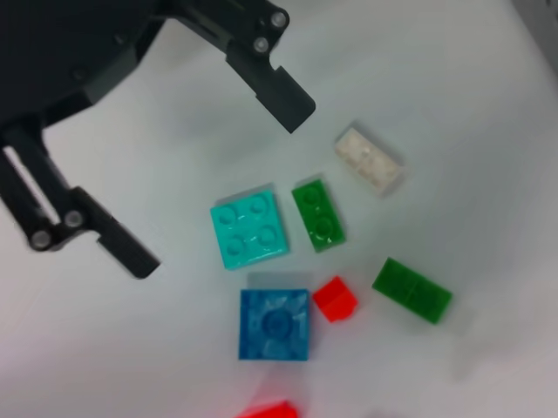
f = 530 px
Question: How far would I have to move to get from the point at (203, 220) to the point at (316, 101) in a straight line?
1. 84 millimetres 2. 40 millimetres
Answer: 1.

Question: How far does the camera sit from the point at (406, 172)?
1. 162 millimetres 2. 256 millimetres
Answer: 2.

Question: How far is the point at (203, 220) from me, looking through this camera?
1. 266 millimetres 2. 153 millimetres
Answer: 1.

